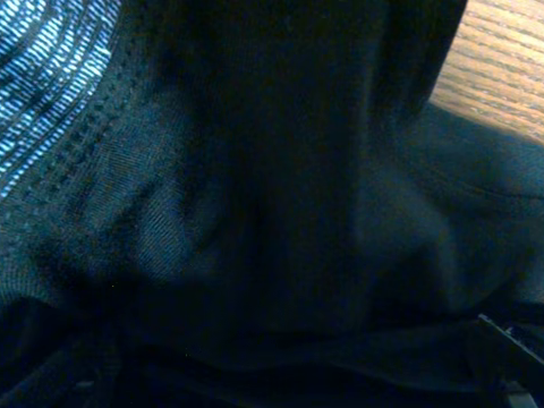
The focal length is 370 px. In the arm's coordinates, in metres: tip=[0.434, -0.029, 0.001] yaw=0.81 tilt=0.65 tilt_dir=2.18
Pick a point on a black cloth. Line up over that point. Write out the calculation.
Black cloth: pixel (249, 248)
Going straight down, the gripper lands at: (287, 328)
Error right in the picture ≈ -0.011 m
Error up in the picture ≈ 0.022 m
Picture right, in the arm's axes = (cos(yaw), sin(yaw)) = (cos(0.81), sin(0.81)) = (0.689, 0.724)
Picture up, in the arm's axes = (-sin(yaw), cos(yaw)) = (-0.724, 0.689)
Move = error right · picture right + error up · picture up = -0.011 · (0.689, 0.724) + 0.022 · (-0.724, 0.689) = (-0.024, 0.007) m
Target = tip + move = (0.434, -0.029) + (-0.024, 0.007) = (0.410, -0.022) m
Distance to move = √((-0.024)² + 0.007²) = 0.025 m
Lined up before moving (within 0.02 m)? 0.025 ≥ 0.02, so no
